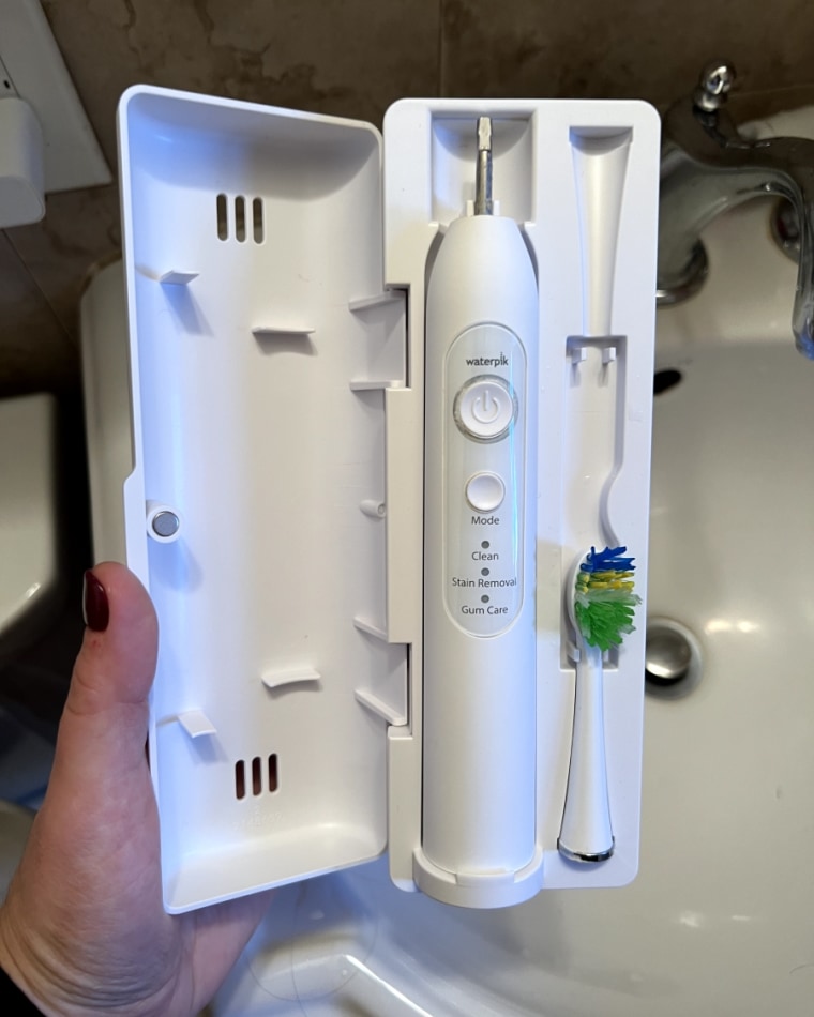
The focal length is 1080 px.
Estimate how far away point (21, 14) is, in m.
0.322
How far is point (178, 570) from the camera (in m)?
0.308
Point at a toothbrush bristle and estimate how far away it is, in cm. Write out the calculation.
Pixel: (605, 597)
Endpoints: (603, 651), (607, 547)
Span in the image = sqrt((607 - 603)**2 + (651 - 547)**2) = 104 px
Real span ~ 2.8 cm
Depth = focal length * real span / span in the image = 1080 * 2.8 / 104 = 29.1 cm
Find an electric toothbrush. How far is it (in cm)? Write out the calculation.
Pixel: (480, 545)
Endpoints: (480, 877), (485, 117)
Span in the image = sqrt((485 - 480)**2 + (877 - 117)**2) = 760 px
Real span ~ 20.1 cm
Depth = focal length * real span / span in the image = 1080 * 20.1 / 760 = 28.6 cm
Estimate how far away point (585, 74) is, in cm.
36.0
